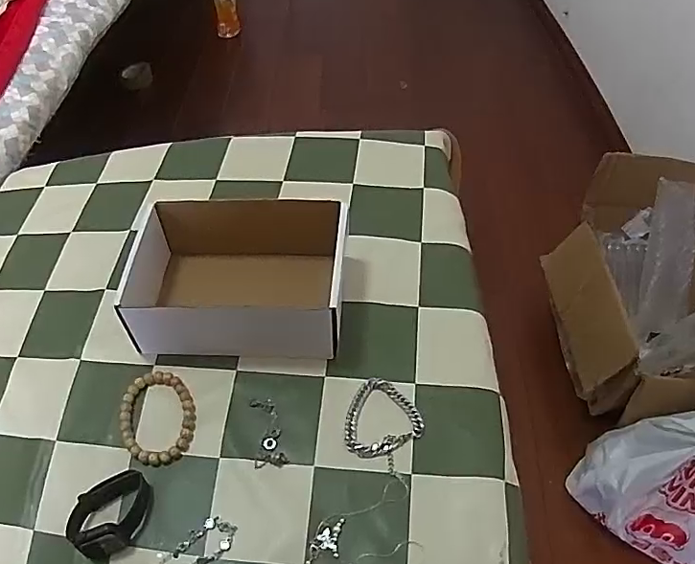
(1) Let me know the depth of point (617,116).
Solution: Depth: 1391 mm.
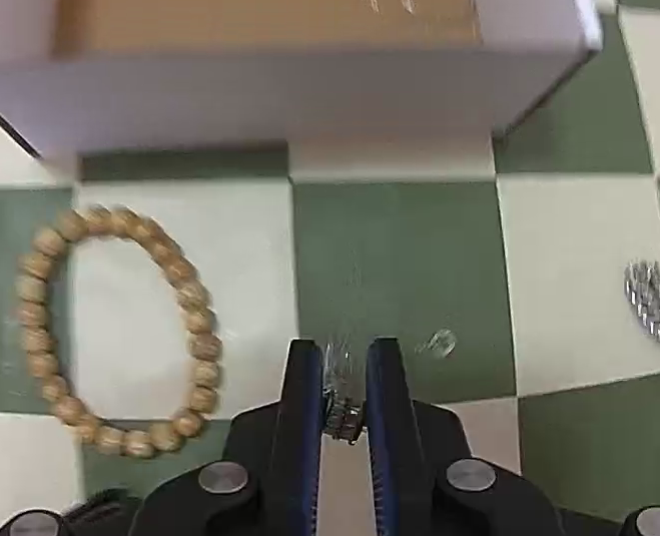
(2) Let me know the depth of point (138,386).
Solution: Depth: 197 mm.
